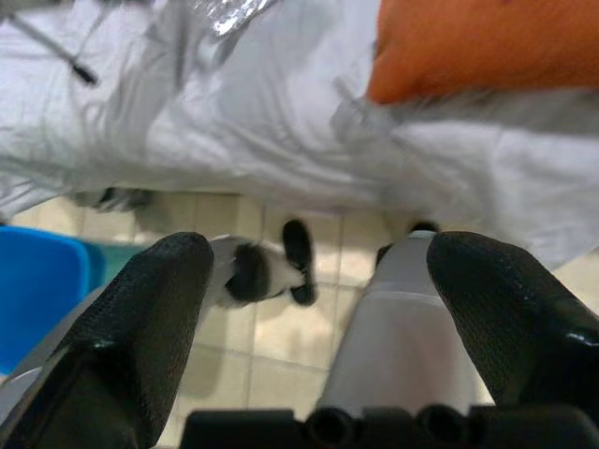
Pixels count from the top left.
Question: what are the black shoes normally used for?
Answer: They're worn to protect the feet when walking.

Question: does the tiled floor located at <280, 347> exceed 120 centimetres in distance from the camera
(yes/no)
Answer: No.

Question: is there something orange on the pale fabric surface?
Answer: Yes, there's an orange item on it.

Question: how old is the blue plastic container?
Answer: can't tell from the photo

